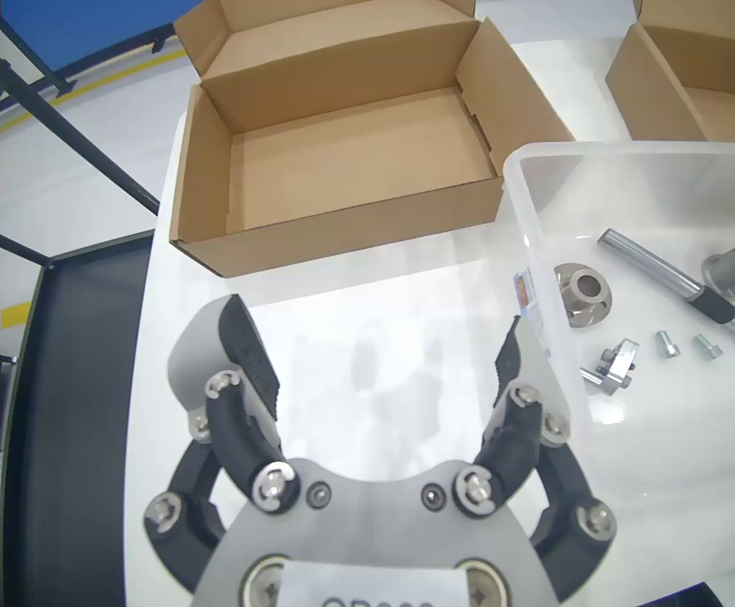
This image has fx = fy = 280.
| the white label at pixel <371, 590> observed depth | 47 millimeters |
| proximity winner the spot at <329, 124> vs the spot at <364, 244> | The spot at <364, 244> |
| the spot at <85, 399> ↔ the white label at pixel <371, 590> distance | 539 millimeters |
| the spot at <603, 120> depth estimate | 286 millimeters |
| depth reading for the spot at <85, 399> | 384 millimeters |
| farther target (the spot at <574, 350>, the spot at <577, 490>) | The spot at <574, 350> |
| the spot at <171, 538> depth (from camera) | 62 millimeters |
